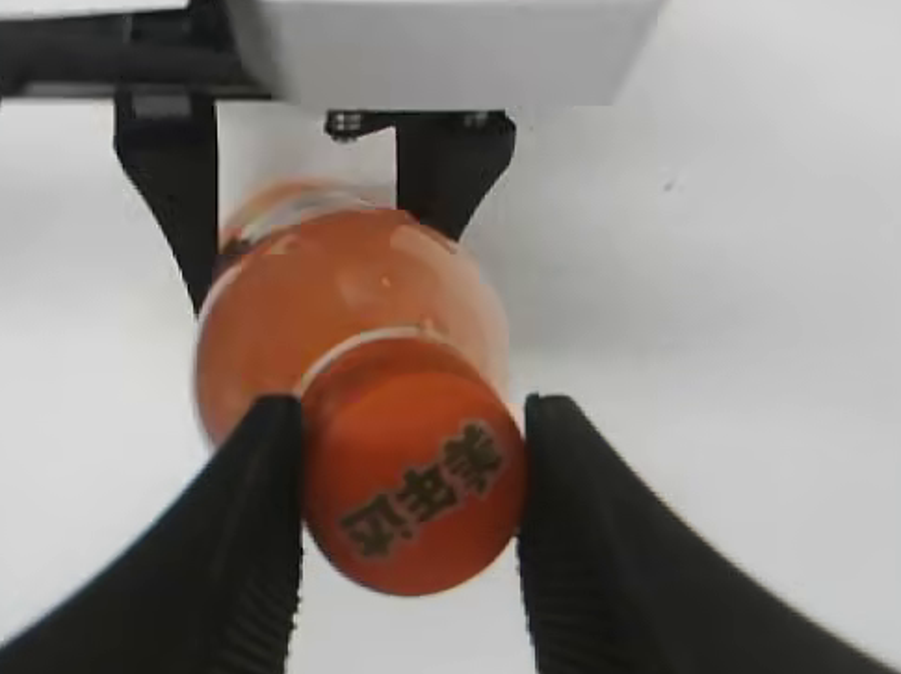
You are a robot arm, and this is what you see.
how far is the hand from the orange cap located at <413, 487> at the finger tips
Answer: 0.011m, roughly.
